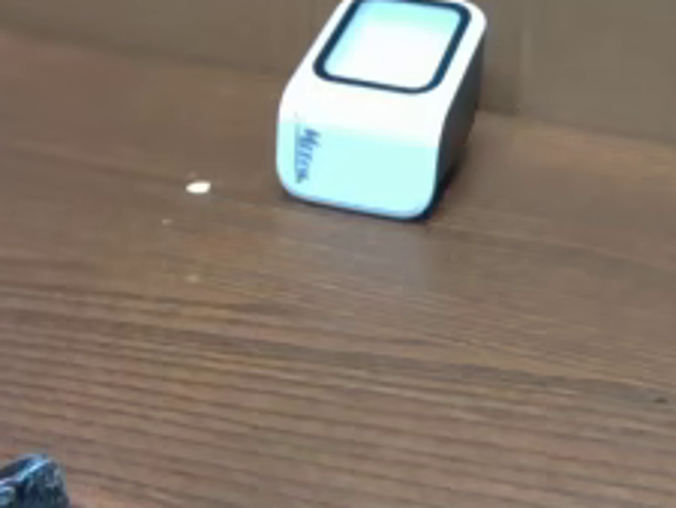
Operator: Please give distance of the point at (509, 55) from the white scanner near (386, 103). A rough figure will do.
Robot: 0.16 m
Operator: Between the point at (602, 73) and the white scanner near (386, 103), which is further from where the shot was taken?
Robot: The point at (602, 73)
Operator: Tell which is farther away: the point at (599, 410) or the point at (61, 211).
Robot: The point at (61, 211)
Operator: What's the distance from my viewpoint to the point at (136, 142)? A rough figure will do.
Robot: 0.61 m
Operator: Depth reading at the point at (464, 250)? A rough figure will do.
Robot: 0.50 m
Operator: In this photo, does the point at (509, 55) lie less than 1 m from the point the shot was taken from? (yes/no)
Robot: Yes
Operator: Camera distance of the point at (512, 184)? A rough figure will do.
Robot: 0.56 m
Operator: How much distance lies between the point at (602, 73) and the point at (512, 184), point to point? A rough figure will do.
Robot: 0.12 m
